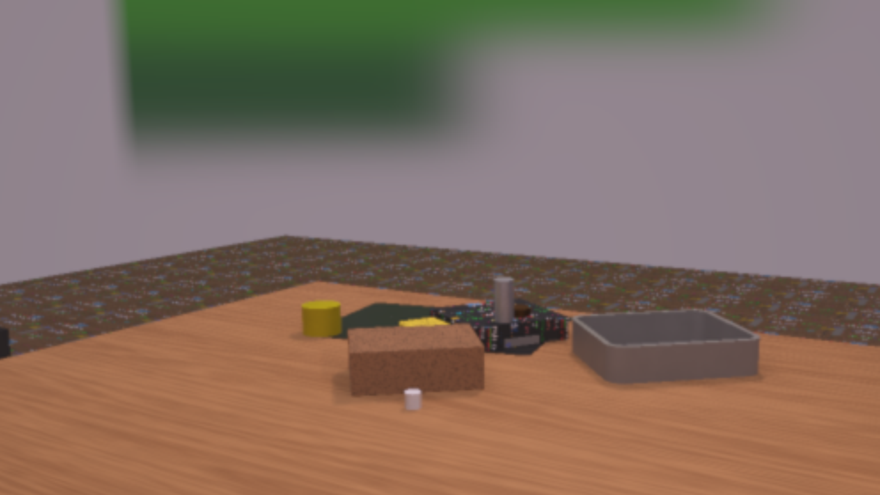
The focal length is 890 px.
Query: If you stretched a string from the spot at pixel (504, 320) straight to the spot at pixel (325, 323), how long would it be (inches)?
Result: about 10.6 in
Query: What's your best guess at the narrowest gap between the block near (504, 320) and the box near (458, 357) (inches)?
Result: about 1.9 in
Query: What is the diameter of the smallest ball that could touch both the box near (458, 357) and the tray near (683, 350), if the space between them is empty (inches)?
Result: about 5.8 in
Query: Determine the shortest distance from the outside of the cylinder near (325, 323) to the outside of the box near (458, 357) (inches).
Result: about 6.9 in
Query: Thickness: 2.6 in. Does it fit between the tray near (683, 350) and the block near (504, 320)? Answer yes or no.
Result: no
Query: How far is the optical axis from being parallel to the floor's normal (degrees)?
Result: about 82 degrees
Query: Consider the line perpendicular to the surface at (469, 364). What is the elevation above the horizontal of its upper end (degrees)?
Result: about 0 degrees
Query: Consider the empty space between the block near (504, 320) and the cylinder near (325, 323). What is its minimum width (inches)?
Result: about 5.3 in
